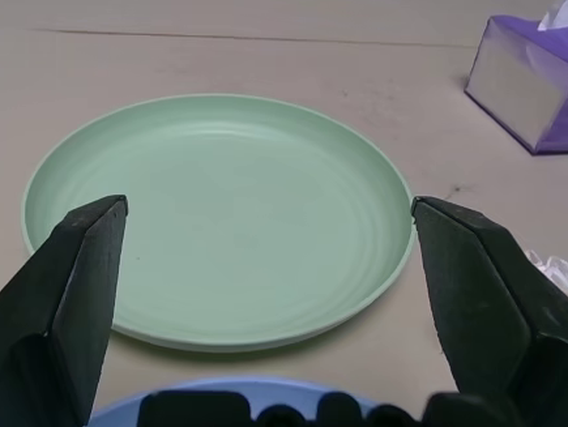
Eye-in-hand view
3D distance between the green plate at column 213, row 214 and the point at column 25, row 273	184 mm
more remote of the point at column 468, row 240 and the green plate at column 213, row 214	The green plate at column 213, row 214
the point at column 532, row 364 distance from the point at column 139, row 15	513 mm
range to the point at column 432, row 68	448 mm
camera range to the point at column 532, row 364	85 mm
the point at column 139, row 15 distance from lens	504 mm
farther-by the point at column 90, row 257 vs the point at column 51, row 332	21 mm
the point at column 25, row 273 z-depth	84 mm
